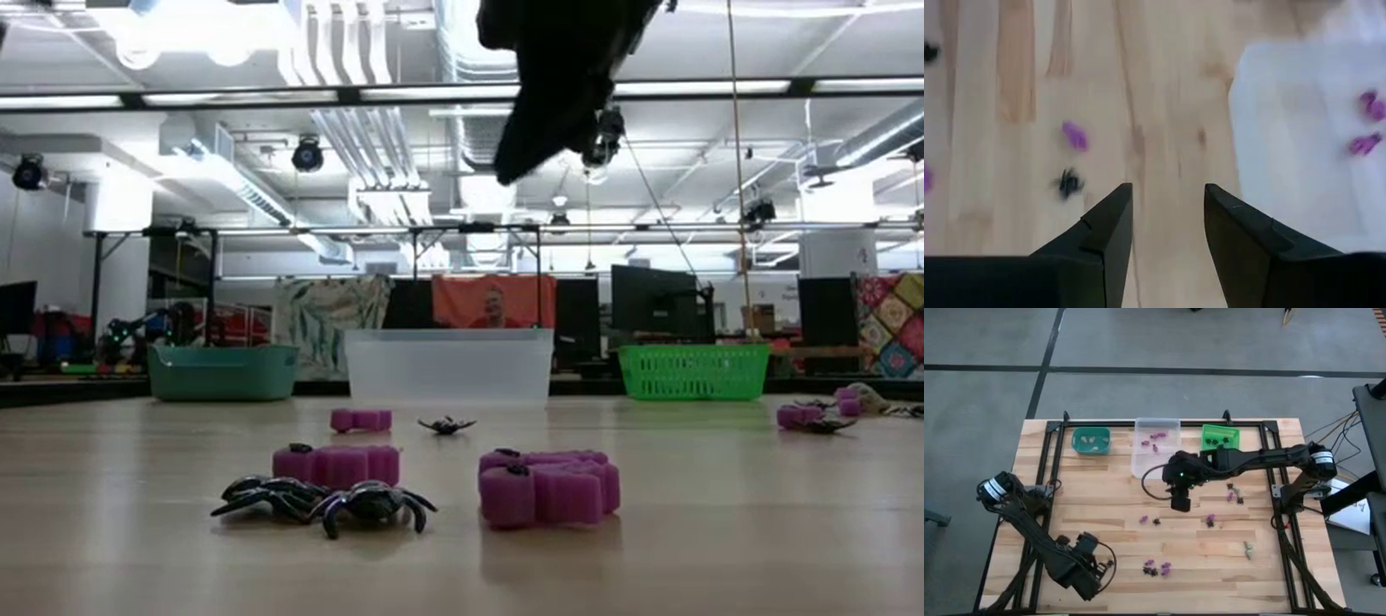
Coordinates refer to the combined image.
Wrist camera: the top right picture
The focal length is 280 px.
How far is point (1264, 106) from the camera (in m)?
0.302
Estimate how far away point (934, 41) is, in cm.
31.1
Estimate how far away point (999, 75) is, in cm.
30.3
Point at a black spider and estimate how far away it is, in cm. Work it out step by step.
Location: (1069, 182)
Opposite edges: (1062, 173), (1074, 193)
Span in pixels = √((1074 − 1062)² + (193 − 173)²) = 23 px
Real span ≈ 2.3 cm
Distance from the camera = focal length × real span ÷ span in pixels = 280 × 2.3 ÷ 23 = 28.0 cm
